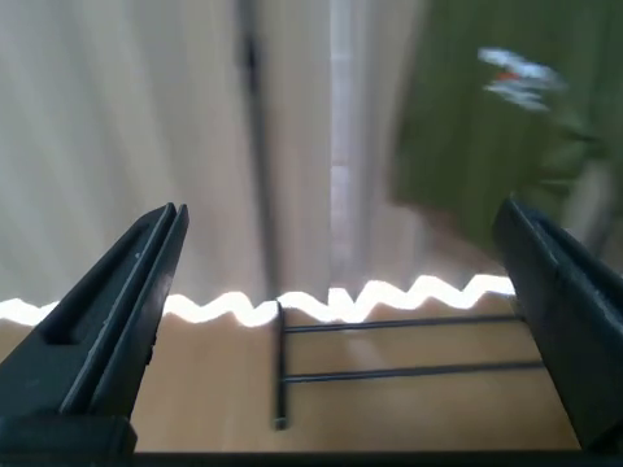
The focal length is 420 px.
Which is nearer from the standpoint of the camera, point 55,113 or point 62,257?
point 55,113

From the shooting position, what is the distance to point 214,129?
96.0cm

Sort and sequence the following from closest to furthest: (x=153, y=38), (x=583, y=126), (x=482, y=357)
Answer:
1. (x=583, y=126)
2. (x=153, y=38)
3. (x=482, y=357)

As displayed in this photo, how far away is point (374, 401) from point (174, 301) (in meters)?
0.66

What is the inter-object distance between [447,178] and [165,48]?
644mm

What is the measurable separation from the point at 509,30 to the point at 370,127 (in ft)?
1.12

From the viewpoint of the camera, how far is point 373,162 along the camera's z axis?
40.09 inches

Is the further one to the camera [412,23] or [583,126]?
[412,23]

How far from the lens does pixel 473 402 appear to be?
105.0 centimetres

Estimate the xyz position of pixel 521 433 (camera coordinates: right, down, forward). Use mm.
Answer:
(491, 471, 987)

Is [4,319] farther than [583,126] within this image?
Yes

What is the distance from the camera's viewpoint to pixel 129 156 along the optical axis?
99.7 centimetres

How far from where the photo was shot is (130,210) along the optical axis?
1084mm

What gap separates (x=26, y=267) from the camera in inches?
46.82

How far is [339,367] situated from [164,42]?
887 mm

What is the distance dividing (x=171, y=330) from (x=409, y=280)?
0.73 metres

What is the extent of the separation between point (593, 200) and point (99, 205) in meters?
1.08

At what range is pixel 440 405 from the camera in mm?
1049

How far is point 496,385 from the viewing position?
1083mm

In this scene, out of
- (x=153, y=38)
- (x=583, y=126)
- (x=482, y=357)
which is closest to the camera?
(x=583, y=126)

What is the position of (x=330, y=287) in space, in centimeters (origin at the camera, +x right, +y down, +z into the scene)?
(5.3, 15.8, 125.8)

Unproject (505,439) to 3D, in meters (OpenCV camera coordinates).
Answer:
(0.451, 0.480, 0.979)

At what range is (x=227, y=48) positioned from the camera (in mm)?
832
